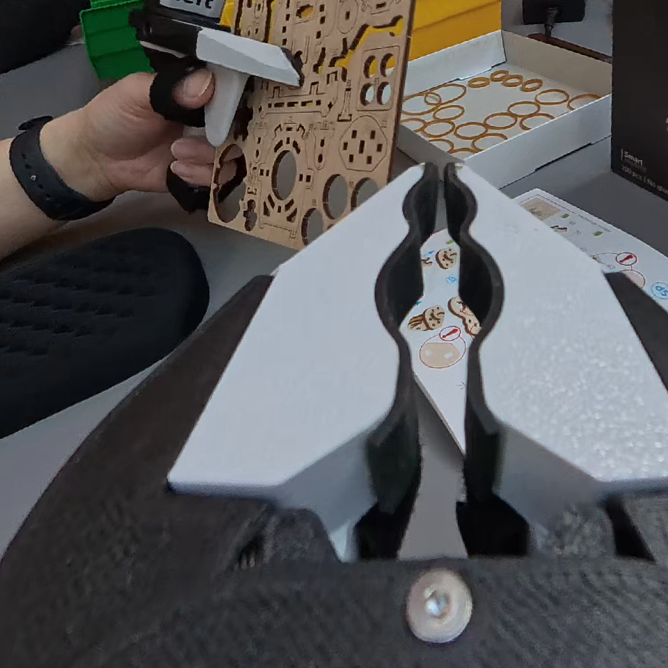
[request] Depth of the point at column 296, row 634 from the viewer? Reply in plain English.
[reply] Close to 5.6 cm.
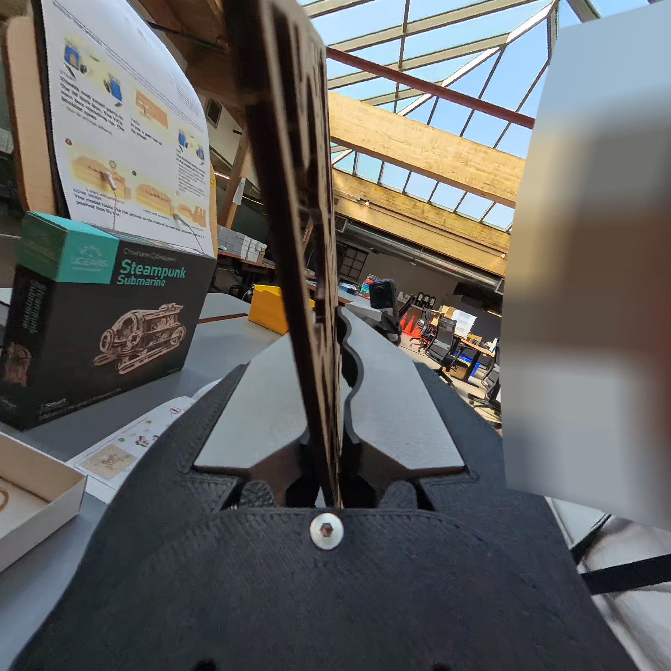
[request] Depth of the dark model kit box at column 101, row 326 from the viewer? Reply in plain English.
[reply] Close to 25.5 cm.
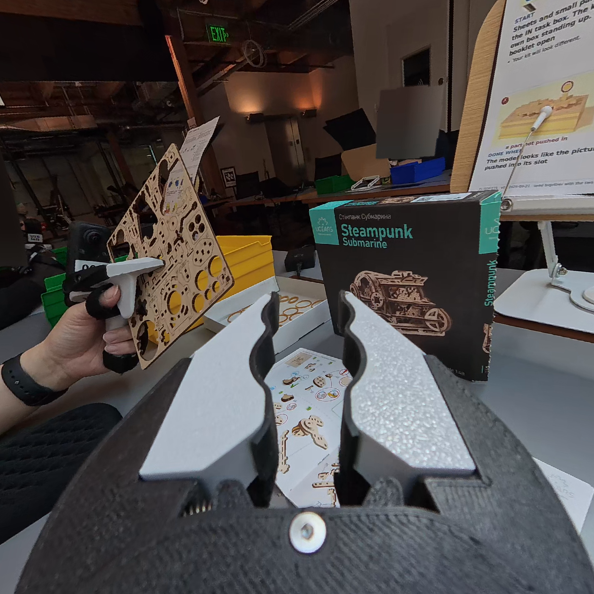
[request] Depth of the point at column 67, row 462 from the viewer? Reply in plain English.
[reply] Close to 28.4 cm.
